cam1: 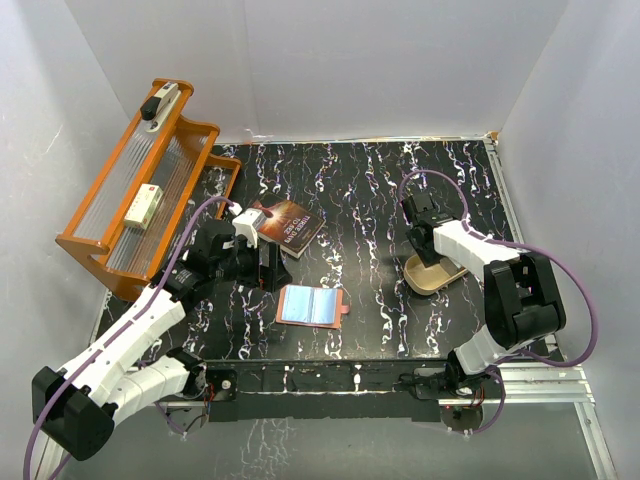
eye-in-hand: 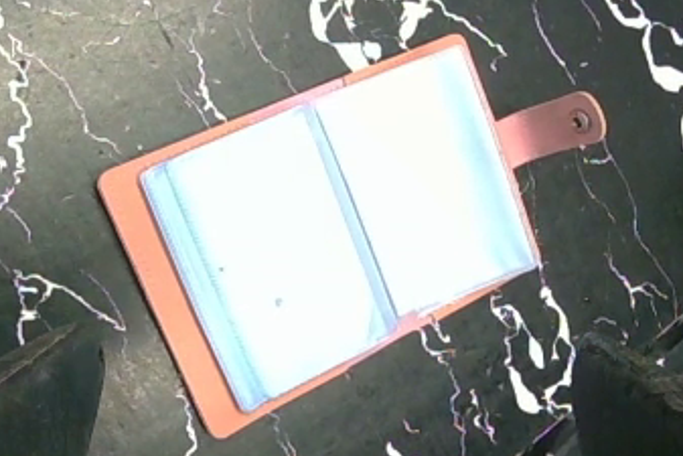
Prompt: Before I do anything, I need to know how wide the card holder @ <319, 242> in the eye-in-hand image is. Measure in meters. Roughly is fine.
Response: ~0.10 meters.

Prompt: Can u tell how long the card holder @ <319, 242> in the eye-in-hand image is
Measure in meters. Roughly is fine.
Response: ~0.19 meters.

